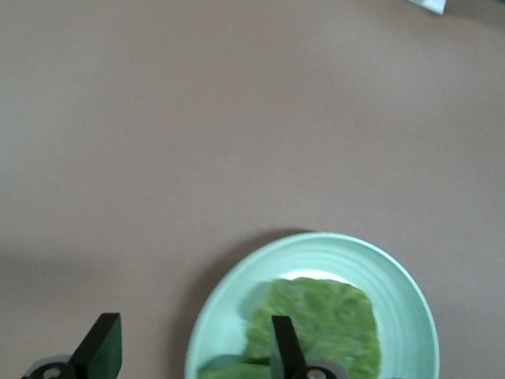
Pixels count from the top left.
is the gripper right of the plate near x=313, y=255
Nope.
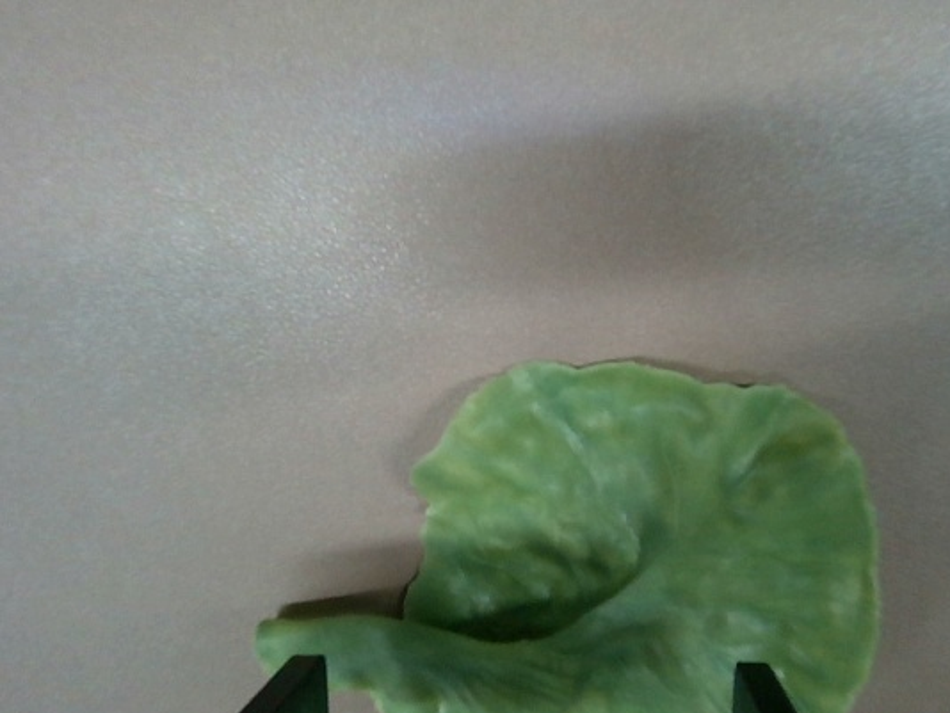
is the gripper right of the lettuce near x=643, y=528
Nope.
